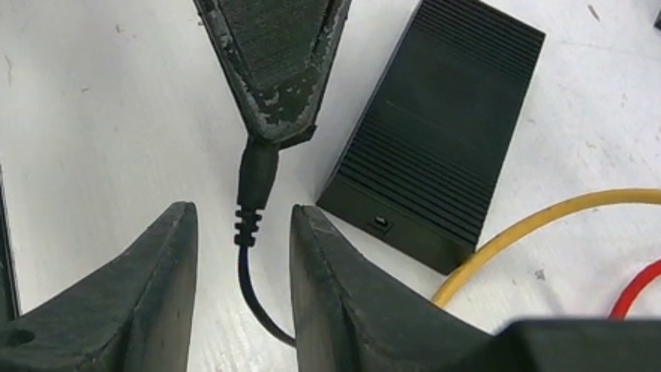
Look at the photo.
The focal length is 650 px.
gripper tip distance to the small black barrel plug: 1 centimetre
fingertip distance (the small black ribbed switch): 16 centimetres
